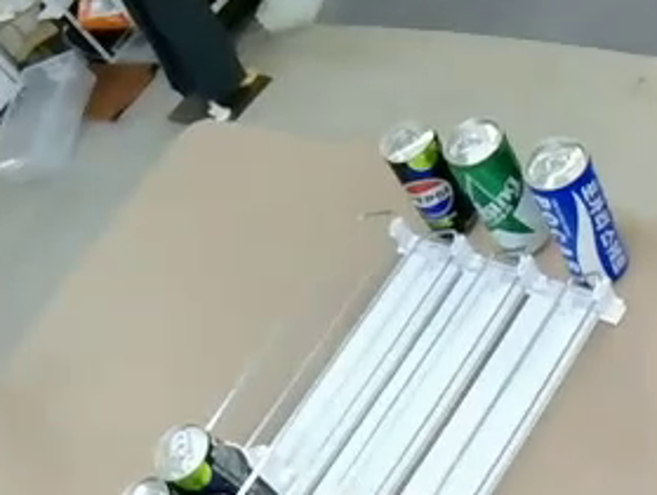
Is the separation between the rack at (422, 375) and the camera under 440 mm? No.
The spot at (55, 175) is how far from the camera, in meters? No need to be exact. 3.29 m.
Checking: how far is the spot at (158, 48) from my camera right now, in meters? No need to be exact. 2.68 m.
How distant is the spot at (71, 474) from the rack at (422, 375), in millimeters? 418 mm.
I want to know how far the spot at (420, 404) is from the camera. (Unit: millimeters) 711 mm.
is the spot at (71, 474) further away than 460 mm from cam Yes.
